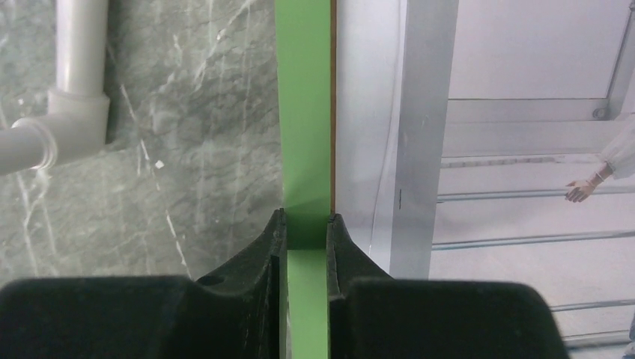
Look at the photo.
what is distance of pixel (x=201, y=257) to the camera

Depth: 0.263m.

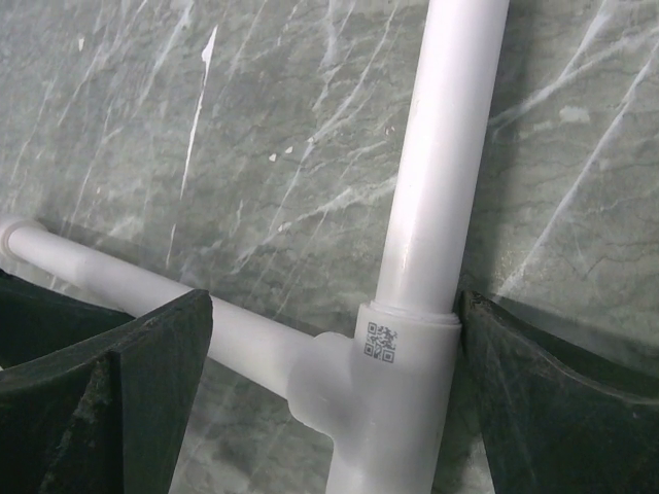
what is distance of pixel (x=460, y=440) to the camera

Depth: 0.149m.

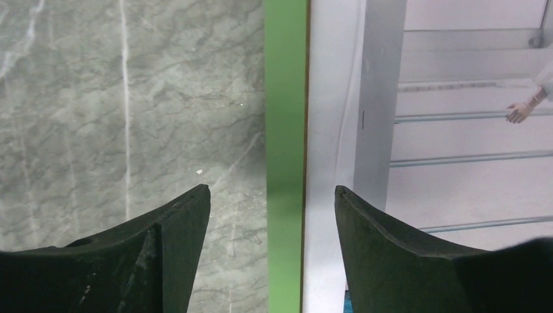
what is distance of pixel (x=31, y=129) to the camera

Depth: 0.184m.

